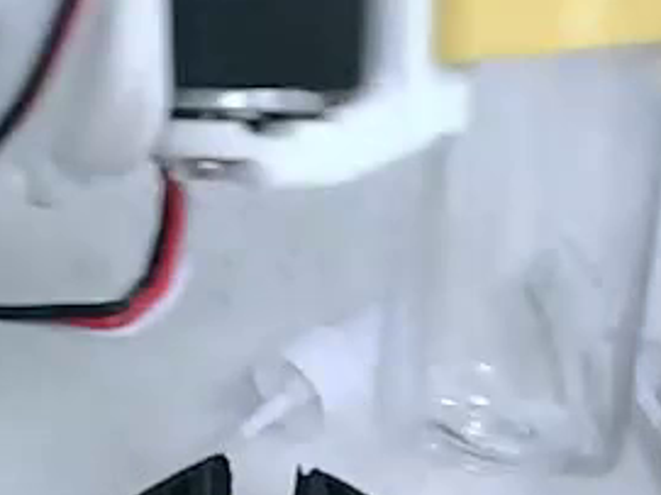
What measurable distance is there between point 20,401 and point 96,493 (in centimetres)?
3.7

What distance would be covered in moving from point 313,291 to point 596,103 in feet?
0.459

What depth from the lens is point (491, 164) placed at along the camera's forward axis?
36.2 cm

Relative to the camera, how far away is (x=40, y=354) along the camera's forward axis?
288mm

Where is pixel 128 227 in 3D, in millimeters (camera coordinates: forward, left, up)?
(325, 60, 6)

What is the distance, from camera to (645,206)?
0.356 m

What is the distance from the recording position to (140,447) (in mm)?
264

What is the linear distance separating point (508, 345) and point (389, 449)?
0.171ft

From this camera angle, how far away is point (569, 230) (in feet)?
1.122

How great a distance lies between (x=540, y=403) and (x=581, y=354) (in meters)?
0.023

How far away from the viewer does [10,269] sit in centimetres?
31.0

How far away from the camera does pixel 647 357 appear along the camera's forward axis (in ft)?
1.013

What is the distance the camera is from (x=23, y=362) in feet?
0.936

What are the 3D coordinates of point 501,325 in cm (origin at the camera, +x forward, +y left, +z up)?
(31.0, -4.8, -2.2)

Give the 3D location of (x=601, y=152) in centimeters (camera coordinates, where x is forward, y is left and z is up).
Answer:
(37.3, -9.0, 3.1)

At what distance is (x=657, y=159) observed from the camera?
1.228 feet
